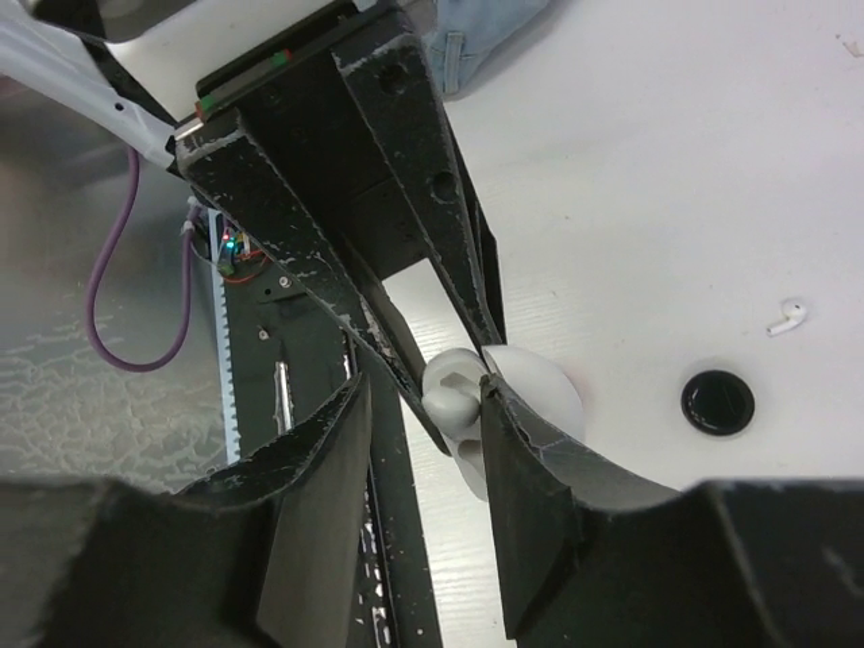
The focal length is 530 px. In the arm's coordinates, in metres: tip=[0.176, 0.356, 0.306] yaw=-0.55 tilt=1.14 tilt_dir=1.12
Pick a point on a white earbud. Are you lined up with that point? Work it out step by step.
White earbud: pixel (793, 309)
Where the gripper would land if it went straight down: (430, 388)
Error right in the picture ≈ 0.222 m
Error up in the picture ≈ 0.086 m
Picture right, in the arm's axes = (cos(yaw), sin(yaw)) = (cos(-0.55), sin(-0.55)) = (0.853, -0.523)
Picture up, in the arm's axes = (-sin(yaw), cos(yaw)) = (0.523, 0.853)
Move = error right × picture right + error up × picture up = 0.222 × (0.853, -0.523) + 0.086 × (0.523, 0.853) = (0.234, -0.043) m
Target = tip + move = (0.176, 0.356) + (0.234, -0.043) = (0.410, 0.313) m
Length of the move = √(0.234² + (-0.043)²) = 0.238 m
Lined up (within 0.02 m)? 0.238 ≥ 0.02, so no
